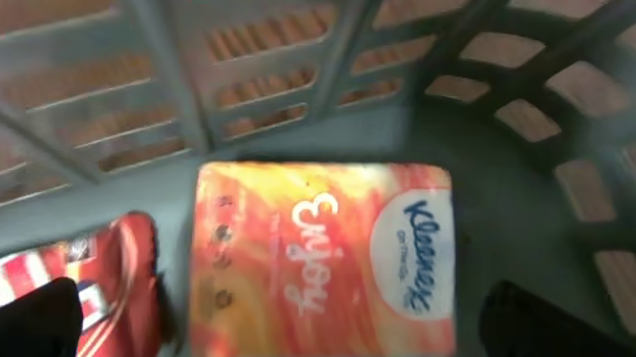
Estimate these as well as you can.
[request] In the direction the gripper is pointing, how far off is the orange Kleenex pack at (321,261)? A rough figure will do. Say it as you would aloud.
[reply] One inch.
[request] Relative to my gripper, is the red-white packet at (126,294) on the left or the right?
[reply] Left.
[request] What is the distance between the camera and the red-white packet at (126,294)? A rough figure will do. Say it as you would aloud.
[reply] Five inches.
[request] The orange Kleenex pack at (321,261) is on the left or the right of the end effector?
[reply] Right.
